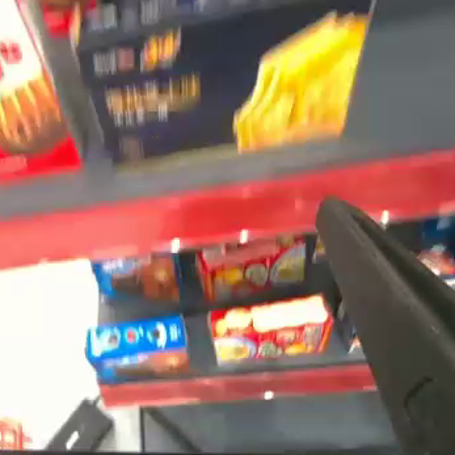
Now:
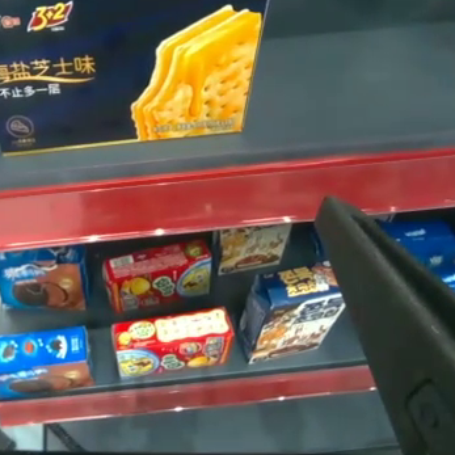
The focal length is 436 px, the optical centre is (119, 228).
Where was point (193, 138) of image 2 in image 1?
[294, 141]
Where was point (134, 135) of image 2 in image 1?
[235, 144]
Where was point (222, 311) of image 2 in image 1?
[320, 298]
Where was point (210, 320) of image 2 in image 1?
[307, 308]
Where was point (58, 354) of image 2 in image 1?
[158, 342]
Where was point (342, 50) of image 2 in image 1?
[451, 30]
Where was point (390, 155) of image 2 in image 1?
out of view
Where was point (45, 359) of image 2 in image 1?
[146, 347]
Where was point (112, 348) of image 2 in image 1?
[209, 335]
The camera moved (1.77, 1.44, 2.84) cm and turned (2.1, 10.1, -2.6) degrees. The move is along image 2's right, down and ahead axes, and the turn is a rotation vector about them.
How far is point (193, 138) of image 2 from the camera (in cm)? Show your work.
In image 1: (294, 141)
Lens distortion: small
With the camera's turn undone = (294, 141) rotated by (-2.1, -10.1, 2.6) degrees = (212, 168)
Disparity in y = 168 - 138 = 30 px
Pixels from centre = 168 - 228 = -60 px
Depth = (focal length · move down - pixels from centre · move ahead) / disparity = (436 · 1.44 - (-60) · 2.84) / 30 = (627.84 - (-170.4)) / 30 = 798.24 / 30 = 26.6 cm
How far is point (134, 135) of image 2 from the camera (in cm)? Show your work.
In image 1: (235, 144)
Lens distortion: small
With the camera's turn undone = (235, 144) rotated by (-2.1, -10.1, 2.6) degrees = (158, 166)
Disparity in y = 166 - 135 = 31 px
Pixels from centre = 166 - 228 = -62 px
Depth = (focal length · move down - pixels from centre · move ahead) / disparity = (436 · 1.44 - (-62) · 2.84) / 31 = (627.84 - (-176.08)) / 31 = 803.92 / 31 = 25.9 cm
